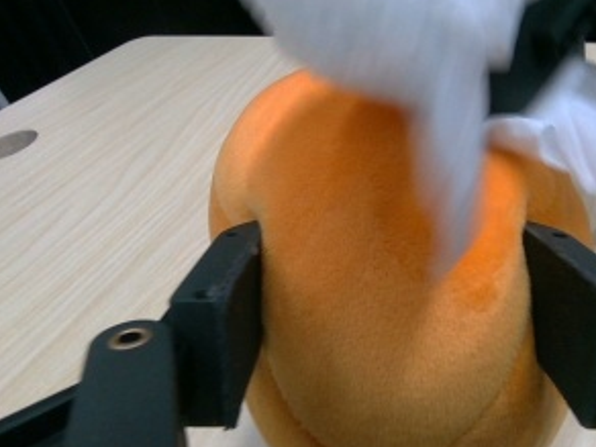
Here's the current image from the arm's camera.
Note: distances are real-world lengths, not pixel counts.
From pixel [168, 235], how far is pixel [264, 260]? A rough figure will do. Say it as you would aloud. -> eight inches
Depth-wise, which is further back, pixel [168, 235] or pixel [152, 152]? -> pixel [152, 152]
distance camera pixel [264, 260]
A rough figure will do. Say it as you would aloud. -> three inches
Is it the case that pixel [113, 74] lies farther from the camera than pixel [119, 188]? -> yep
